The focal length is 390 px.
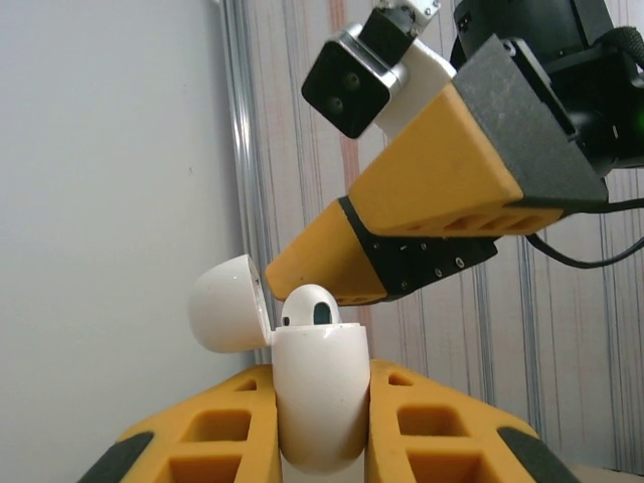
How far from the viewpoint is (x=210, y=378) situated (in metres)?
0.86

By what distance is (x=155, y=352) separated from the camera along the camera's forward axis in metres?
0.74

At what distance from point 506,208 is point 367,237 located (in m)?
0.11

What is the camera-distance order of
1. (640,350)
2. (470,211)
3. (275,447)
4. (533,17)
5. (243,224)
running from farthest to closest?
1. (243,224)
2. (640,350)
3. (533,17)
4. (470,211)
5. (275,447)

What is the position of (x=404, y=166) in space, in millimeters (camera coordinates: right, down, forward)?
(23, -19, 105)

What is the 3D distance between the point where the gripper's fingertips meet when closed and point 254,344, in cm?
1.9

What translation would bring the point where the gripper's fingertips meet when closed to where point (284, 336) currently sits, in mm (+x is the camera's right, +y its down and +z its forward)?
(-7, -15, -16)

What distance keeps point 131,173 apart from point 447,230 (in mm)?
711

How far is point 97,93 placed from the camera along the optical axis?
2.154 ft

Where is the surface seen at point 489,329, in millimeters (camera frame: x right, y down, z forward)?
(300, 158, 682)

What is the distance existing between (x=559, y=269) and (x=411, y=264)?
0.54m

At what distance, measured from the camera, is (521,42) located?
133 millimetres

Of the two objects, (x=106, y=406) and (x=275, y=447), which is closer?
(x=275, y=447)

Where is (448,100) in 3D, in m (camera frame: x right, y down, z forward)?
(0.033, -0.035, 0.099)

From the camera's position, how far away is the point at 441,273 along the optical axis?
195 mm

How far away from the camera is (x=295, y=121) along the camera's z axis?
84.2cm

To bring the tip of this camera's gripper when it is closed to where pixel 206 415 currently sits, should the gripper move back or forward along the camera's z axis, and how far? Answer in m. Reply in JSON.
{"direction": "back", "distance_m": 0.022}

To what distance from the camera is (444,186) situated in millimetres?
101

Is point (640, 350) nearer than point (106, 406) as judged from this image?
Yes

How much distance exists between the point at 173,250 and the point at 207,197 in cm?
14.9

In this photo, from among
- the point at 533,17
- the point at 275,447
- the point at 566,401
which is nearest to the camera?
the point at 275,447

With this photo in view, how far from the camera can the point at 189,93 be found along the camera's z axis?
0.83m

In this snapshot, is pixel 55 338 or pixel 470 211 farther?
pixel 55 338

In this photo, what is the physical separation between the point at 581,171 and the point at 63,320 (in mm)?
689

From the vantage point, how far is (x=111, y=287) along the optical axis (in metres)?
0.67

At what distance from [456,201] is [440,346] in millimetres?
687

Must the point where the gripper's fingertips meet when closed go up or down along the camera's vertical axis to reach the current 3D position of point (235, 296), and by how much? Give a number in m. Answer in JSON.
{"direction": "up", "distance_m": 0.021}
